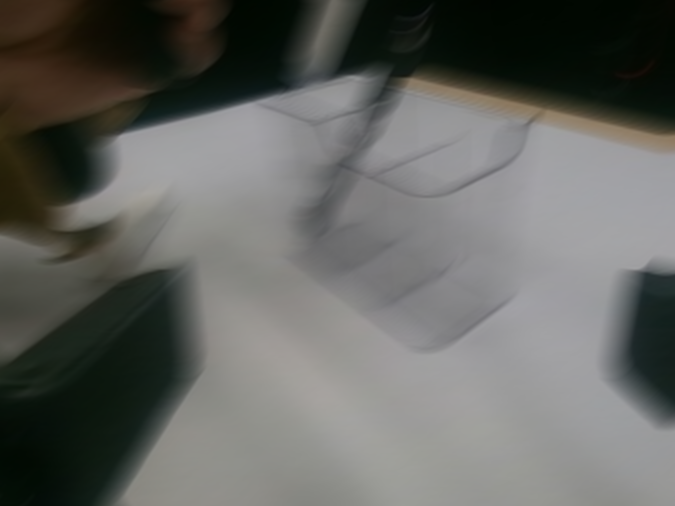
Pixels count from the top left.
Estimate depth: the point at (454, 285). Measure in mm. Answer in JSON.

{"estimate_mm": 207}

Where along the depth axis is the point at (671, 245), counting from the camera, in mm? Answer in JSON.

{"estimate_mm": 276}

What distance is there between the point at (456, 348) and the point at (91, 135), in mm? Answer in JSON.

{"estimate_mm": 222}

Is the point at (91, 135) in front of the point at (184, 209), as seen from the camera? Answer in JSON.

{"estimate": true}

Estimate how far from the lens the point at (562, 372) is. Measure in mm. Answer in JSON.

{"estimate_mm": 206}

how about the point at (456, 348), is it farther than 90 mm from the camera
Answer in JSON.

{"estimate": true}

